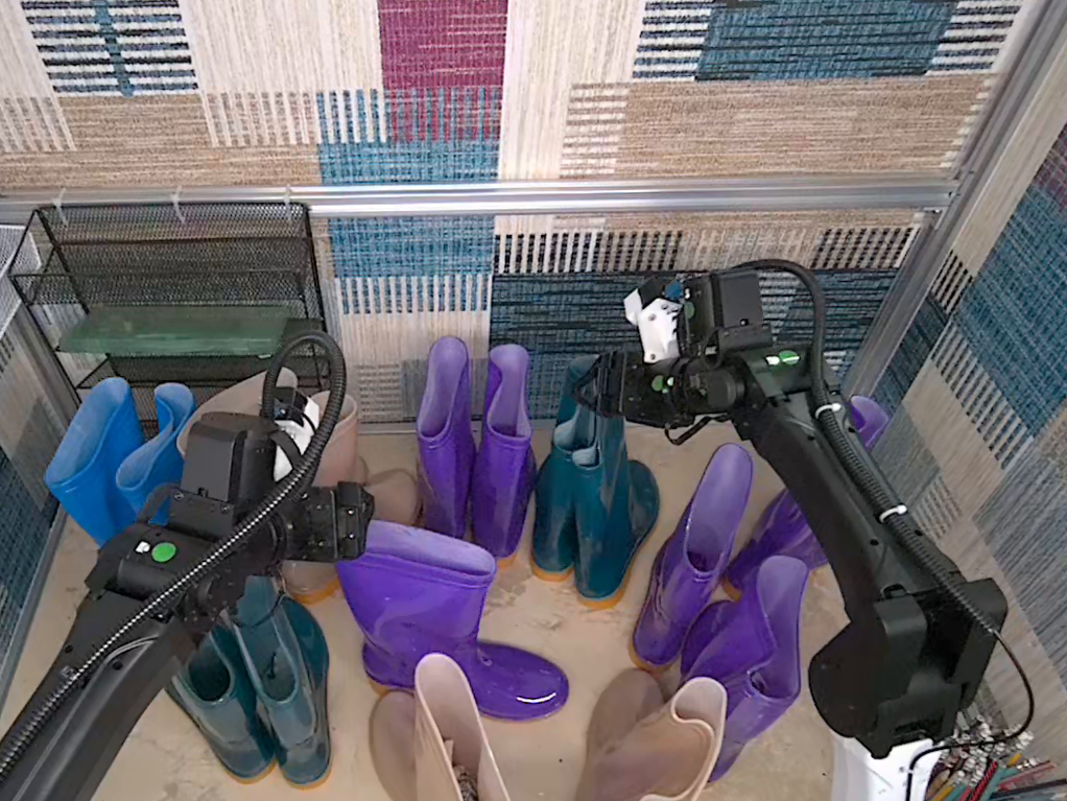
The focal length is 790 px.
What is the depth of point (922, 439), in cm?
108.2
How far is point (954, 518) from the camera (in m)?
1.017
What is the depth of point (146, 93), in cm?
86.9
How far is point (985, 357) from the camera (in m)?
0.953
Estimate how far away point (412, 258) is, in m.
1.052
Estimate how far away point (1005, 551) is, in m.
0.930
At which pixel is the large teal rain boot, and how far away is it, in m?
(293, 695), 0.664 m
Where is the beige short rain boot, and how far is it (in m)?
(431, 735), 0.639 m
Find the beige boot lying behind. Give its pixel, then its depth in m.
(672, 741), 0.654 m
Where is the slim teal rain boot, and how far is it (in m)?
(222, 700), 0.664 m
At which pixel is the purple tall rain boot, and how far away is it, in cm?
(447, 441), 86.4 cm
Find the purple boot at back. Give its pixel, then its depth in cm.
(505, 469), 88.2 cm
